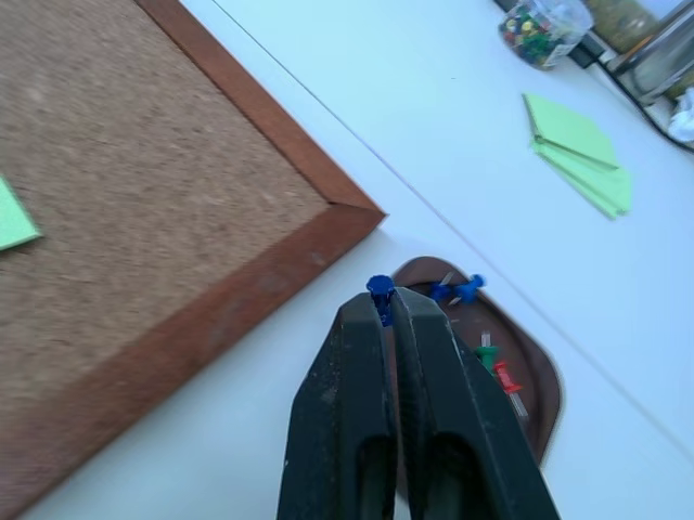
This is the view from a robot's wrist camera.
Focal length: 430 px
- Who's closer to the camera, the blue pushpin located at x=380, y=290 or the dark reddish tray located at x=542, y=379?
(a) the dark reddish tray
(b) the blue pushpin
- (b)
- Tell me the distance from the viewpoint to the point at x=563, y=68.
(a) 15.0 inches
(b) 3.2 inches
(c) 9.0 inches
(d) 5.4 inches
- (a)
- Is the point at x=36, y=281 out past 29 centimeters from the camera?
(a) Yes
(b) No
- (b)
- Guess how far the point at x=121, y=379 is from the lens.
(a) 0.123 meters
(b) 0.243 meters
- (a)
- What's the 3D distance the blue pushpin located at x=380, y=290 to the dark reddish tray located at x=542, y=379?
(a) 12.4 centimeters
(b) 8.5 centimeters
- (a)
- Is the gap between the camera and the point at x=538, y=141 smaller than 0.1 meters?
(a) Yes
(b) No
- (b)
